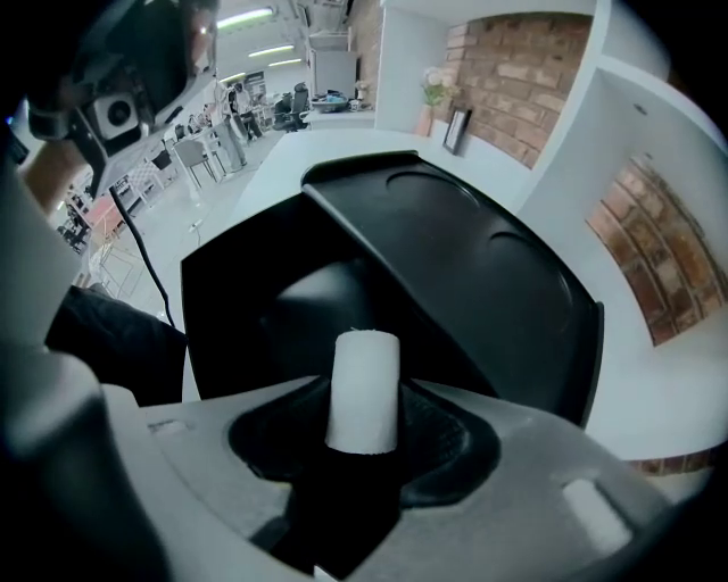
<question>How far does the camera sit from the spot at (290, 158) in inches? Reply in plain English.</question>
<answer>Looks like 13.1 inches.</answer>
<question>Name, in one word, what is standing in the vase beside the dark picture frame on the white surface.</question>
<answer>Flowers</answer>
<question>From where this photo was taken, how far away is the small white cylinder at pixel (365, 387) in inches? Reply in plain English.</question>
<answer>3.4 inches from the camera.</answer>
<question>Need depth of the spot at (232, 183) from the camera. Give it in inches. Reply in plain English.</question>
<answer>I'd say 60.8 inches.</answer>
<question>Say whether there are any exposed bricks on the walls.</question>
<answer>Yes, there are.</answer>
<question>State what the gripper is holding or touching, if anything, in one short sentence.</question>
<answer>The gripper seems to be holding a small white cylinder.</answer>
